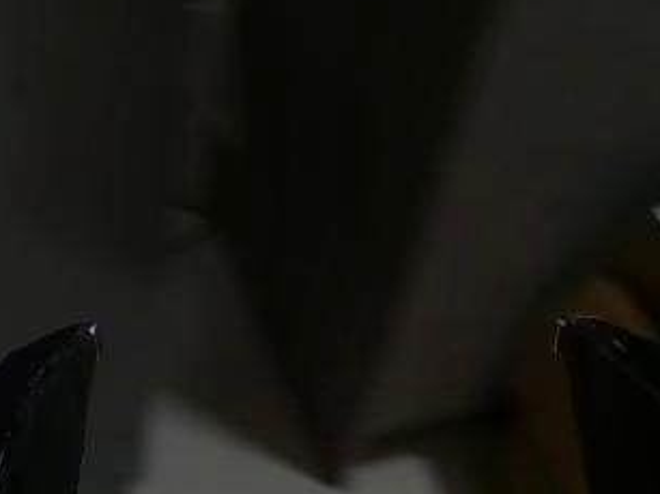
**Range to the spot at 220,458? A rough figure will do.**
About 104 centimeters.

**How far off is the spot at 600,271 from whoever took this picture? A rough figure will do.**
About 89 centimeters.

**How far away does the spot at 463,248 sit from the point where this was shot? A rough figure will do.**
About 84 centimeters.

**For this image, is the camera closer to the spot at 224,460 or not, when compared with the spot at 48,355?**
No.

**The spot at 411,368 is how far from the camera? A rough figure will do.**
About 91 centimeters.

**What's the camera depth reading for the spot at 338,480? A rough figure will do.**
About 104 centimeters.

